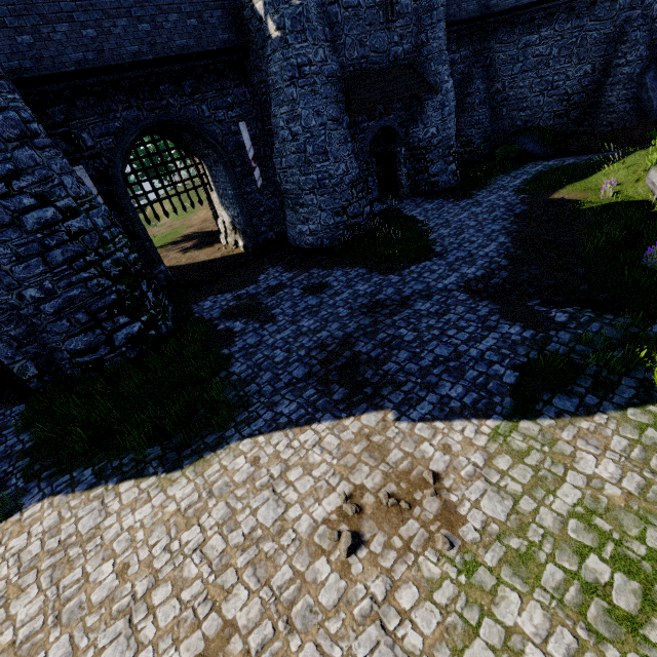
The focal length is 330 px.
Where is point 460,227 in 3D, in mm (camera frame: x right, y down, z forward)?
(6049, -4636, 15062)

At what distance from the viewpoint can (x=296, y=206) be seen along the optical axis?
54.0ft

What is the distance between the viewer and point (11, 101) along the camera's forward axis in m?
8.77

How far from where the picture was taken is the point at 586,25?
763 inches

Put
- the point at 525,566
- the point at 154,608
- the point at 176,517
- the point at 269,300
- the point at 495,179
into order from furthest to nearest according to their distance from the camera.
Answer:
the point at 495,179 > the point at 269,300 > the point at 176,517 > the point at 154,608 > the point at 525,566

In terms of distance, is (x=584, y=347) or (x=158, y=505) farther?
(x=584, y=347)

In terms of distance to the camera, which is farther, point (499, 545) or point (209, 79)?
point (209, 79)

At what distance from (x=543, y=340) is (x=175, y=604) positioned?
9.22 metres

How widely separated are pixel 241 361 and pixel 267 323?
2.00 m

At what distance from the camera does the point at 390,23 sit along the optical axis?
15.3m

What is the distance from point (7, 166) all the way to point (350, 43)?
13.7 metres

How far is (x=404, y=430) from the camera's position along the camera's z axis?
686 cm

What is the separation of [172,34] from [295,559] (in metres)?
17.4

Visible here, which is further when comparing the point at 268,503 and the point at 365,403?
the point at 365,403

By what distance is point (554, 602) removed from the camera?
4.38 m

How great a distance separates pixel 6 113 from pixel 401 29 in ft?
54.1

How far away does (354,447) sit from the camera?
22.3 ft

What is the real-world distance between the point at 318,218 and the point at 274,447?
11.7 metres

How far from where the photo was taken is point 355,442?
688 cm

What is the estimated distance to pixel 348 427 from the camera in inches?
285

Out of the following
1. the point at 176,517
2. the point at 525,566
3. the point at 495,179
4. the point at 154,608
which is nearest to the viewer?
the point at 525,566

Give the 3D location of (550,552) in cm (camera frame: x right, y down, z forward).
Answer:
(324, 327, 479)

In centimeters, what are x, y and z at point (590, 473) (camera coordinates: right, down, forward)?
(441, 244, 553)
